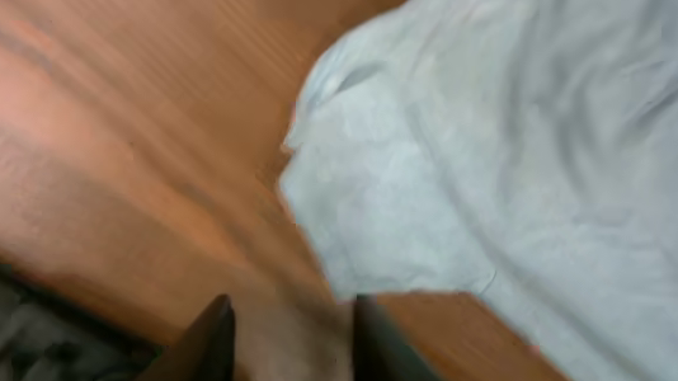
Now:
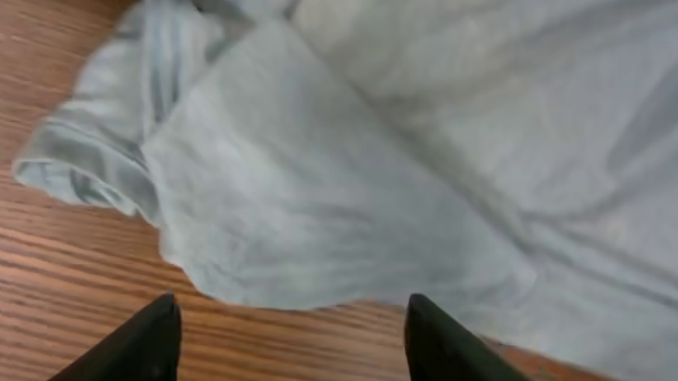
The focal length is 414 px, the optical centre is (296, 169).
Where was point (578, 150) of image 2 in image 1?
[590, 110]
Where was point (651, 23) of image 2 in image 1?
[660, 40]
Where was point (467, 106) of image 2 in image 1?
[532, 43]
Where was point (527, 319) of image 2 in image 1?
[520, 231]
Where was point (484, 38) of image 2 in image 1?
[556, 2]
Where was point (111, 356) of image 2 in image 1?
on the gripper
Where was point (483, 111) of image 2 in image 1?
[540, 51]
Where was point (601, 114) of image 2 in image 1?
[612, 91]
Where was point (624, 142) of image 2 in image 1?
[621, 119]
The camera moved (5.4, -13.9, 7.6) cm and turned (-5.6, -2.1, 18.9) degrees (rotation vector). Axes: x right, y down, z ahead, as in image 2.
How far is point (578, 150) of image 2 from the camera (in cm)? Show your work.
In image 1: (590, 110)
Lens distortion: small
Corrected for the turn = (590, 110) rotated by (5.6, 2.1, -18.9) degrees = (579, -34)
Parallax in y = -34 - 150 = -184 px
Pixels from centre = -34 - 169 = -203 px
Depth = (focal length * move down - pixels from centre * move ahead) / parallax = (414 * (-13.9) - (-203) * 7.6) / (-184) = (-5754.6 - (-1542.8)) / (-184) = -4211.8 / (-184) = 22.9 cm
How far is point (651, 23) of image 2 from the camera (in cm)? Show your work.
In image 1: (660, 40)
Lens distortion: small
Corrected for the turn = (660, 40) rotated by (5.6, 2.1, -18.9) degrees = (633, -136)
Parallax in y = -136 - 23 = -159 px
Pixels from centre = -136 - 169 = -305 px
Depth = (focal length * move down - pixels from centre * move ahead) / parallax = (414 * (-13.9) - (-305) * 7.6) / (-159) = (-5754.6 - (-2318)) / (-159) = -3436.6 / (-159) = 21.6 cm
